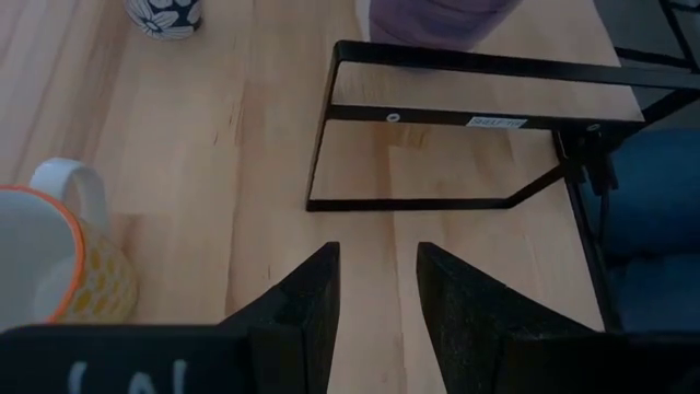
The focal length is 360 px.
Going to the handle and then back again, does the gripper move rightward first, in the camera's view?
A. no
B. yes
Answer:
A. no
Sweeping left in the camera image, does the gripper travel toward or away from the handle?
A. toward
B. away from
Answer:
A. toward
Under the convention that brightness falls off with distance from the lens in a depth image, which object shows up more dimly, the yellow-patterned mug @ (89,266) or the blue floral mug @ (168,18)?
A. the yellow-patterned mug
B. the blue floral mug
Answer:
B. the blue floral mug
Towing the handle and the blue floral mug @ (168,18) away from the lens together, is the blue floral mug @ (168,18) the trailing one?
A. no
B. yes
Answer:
A. no
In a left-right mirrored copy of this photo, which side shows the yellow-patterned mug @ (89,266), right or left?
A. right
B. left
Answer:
A. right
